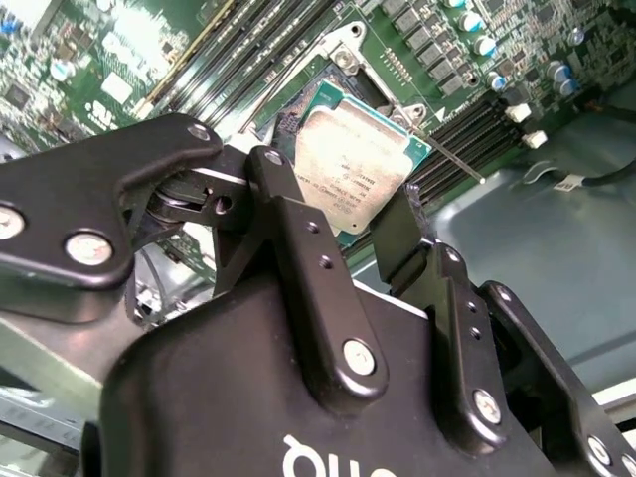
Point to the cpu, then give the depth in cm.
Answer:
(352, 168), 14.7 cm

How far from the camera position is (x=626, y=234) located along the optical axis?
0.166 m

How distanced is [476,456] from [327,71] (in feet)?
0.620

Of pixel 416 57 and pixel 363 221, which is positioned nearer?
pixel 363 221

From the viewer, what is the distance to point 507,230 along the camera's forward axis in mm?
215

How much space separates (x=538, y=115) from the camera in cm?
22.0

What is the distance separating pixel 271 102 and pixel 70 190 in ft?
0.545

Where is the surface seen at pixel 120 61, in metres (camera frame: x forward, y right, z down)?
(0.208, -0.104, -0.094)

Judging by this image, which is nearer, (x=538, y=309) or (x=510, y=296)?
(x=510, y=296)

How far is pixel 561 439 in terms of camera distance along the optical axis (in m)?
0.087

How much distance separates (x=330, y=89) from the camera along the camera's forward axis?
133mm

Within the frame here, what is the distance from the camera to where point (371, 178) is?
5.89 inches

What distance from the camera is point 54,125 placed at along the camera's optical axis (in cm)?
22.9

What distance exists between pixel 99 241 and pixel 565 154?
23.6 centimetres

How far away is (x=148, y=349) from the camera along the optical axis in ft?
0.191

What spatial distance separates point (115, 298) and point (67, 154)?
31 mm

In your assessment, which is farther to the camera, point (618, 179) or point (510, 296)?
point (618, 179)

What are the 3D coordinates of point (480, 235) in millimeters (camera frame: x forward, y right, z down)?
(227, 95, -1)
